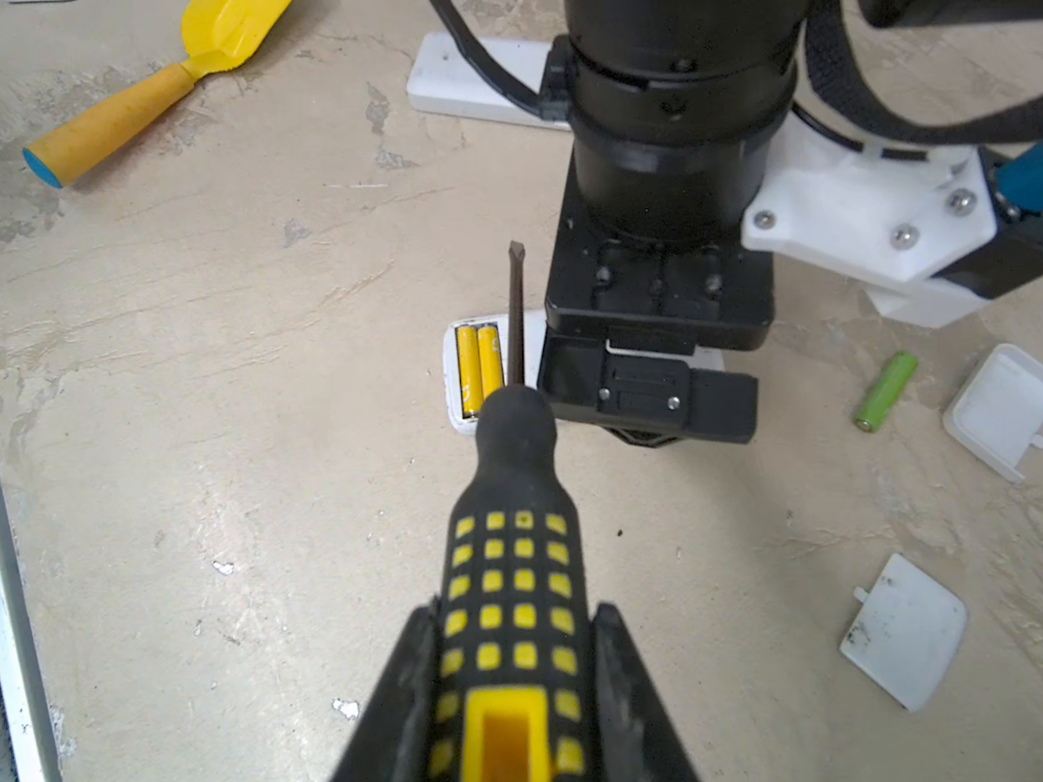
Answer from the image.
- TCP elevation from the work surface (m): 0.166
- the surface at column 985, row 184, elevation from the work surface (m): 0.140
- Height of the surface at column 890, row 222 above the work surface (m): 0.132
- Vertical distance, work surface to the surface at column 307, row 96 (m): 0.000
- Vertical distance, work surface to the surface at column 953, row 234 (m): 0.136
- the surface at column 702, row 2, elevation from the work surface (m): 0.195
